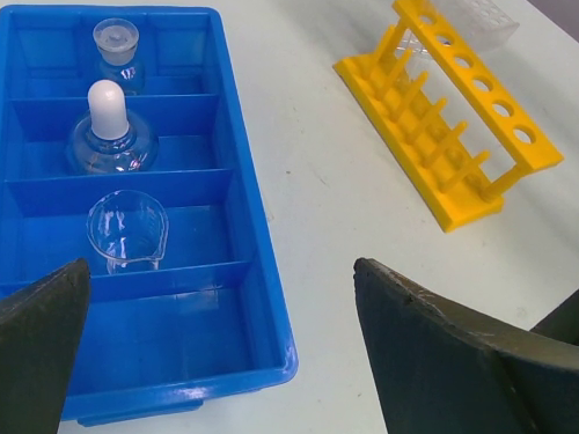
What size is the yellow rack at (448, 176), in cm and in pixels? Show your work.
Physical size ≈ 21.0 cm
Opposite edges: (379, 44), (503, 193)
Size in pixels = sqrt((503 - 379)^2 + (193 - 44)^2) = 194 px
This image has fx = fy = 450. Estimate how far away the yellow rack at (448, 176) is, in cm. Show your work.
Distance = focal length * physical size / size in pixels = 450 * 21.0 / 194 = 48.7 cm
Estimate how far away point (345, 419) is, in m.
0.35
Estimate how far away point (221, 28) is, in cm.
41.8
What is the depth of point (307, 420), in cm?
34.7
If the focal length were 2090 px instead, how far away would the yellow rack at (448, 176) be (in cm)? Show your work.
Distance = focal length * physical size / size in pixels = 2090 * 21.0 / 194 = 226.2 cm
